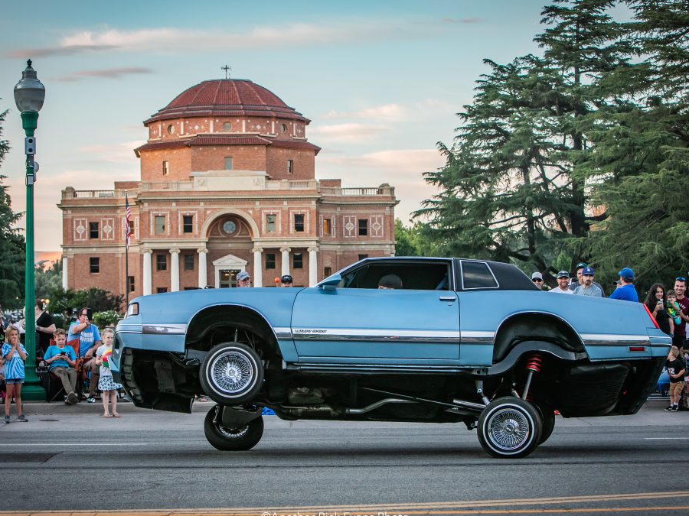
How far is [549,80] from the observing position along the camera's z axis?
186ft

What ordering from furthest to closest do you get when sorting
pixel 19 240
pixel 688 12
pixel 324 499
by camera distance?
pixel 19 240, pixel 688 12, pixel 324 499

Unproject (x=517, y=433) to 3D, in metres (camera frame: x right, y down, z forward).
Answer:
(1.74, 1.77, 10.56)

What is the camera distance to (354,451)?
11.6 m

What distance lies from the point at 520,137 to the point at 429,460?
46092 millimetres

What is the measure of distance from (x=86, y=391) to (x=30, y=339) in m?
2.60

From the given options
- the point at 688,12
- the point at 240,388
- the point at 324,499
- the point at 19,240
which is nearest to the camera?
the point at 324,499

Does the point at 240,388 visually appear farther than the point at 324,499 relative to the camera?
Yes

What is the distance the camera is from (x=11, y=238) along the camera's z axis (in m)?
51.0

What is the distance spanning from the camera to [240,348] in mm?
10374

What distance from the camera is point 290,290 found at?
1060 cm

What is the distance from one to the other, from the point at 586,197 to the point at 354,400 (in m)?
37.9

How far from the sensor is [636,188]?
127 ft

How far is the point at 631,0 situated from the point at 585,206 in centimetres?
1710

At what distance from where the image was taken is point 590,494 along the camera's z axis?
8432 mm

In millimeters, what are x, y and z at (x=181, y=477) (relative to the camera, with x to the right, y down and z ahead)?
(-1470, 1976, 9417)

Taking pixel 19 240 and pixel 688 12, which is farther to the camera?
pixel 19 240

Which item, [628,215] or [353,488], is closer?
[353,488]

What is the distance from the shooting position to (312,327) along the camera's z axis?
10380mm

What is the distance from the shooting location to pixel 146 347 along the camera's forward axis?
34.8ft

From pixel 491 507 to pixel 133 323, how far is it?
14.5 feet

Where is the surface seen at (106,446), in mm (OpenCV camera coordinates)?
(-2760, 2188, 12109)

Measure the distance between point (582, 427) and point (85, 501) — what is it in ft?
27.1
